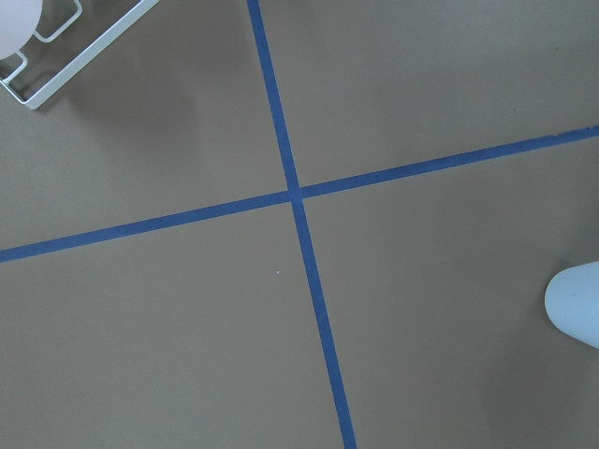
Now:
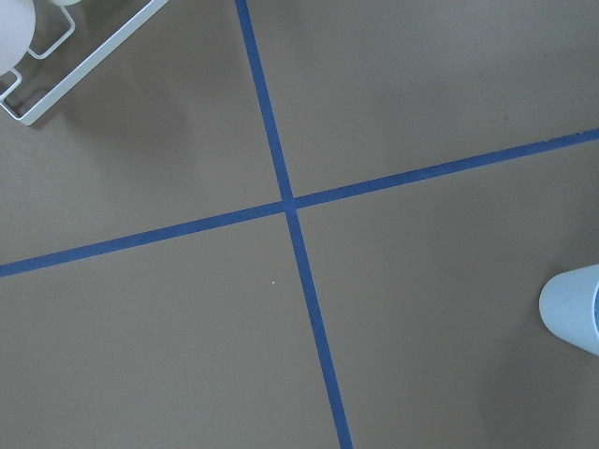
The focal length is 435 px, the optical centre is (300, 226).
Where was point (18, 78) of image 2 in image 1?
[23, 61]
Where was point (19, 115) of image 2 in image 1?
[24, 99]
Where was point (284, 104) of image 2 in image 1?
[291, 92]
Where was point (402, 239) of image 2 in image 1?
[409, 232]
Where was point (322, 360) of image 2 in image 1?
[325, 351]
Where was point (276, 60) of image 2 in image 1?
[285, 48]
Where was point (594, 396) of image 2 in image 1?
[597, 391]
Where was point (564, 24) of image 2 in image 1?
[577, 17]
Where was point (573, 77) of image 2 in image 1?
[584, 71]
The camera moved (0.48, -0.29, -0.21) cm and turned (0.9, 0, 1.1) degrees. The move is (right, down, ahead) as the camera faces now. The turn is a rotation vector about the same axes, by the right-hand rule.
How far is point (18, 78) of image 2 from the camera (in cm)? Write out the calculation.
Same point in image 1: (23, 61)
Lens distortion: small
With the camera's turn undone = (23, 61) rotated by (-0.9, 0, -1.1) degrees = (22, 74)
Disparity in x = 22 - 18 = 4 px, too small to triangulate
Depth ≈ 37.8 cm
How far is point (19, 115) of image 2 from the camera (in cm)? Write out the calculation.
Same point in image 1: (24, 99)
Lens distortion: small
With the camera's turn undone = (24, 99) rotated by (-0.9, 0, -1.1) degrees = (23, 112)
Disparity in x = 23 - 19 = 4 px, too small to triangulate
Depth ≈ 37.8 cm
